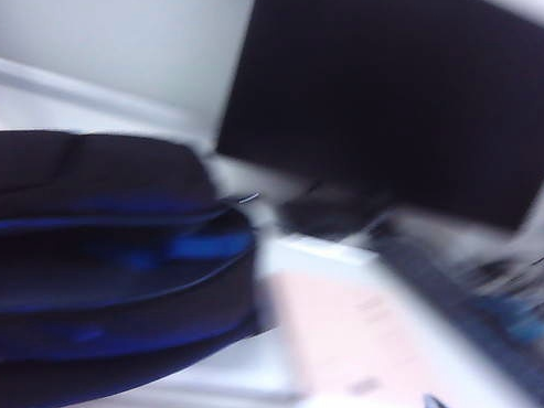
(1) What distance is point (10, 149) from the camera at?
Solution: The z-distance from the camera to point (10, 149) is 40.3 centimetres.
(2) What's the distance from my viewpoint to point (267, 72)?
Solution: From the lens, point (267, 72) is about 68.1 centimetres away.
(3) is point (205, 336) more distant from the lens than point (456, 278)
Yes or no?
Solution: no
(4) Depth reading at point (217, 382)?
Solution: From the look of it, point (217, 382) is 43.3 centimetres from the camera.
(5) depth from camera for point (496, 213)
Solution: The distance from the camera to point (496, 213) is 81.8 centimetres.
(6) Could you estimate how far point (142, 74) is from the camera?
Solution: In camera coordinates, point (142, 74) has a depth of 77.5 centimetres.
